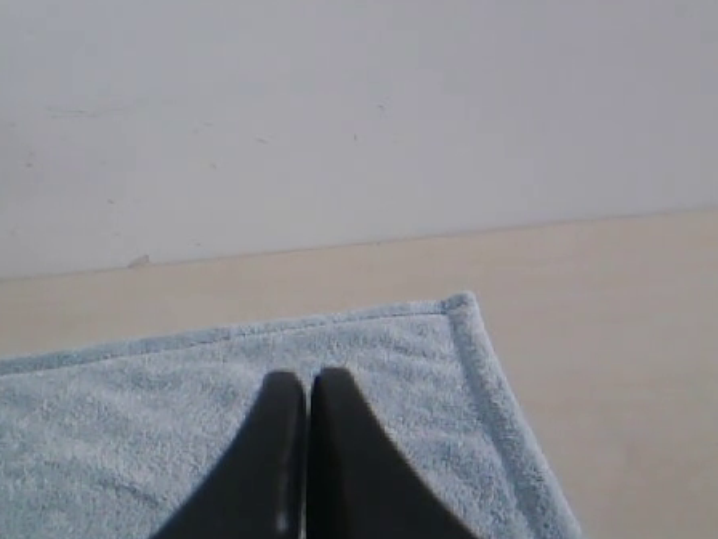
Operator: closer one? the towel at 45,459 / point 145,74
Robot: towel at 45,459
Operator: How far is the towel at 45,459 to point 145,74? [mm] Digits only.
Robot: 317
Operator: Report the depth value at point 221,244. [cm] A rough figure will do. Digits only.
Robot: 71
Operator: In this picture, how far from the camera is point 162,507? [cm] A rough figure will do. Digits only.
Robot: 43
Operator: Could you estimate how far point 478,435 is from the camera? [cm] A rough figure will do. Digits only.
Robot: 46
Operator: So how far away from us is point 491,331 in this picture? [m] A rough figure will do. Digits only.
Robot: 0.56
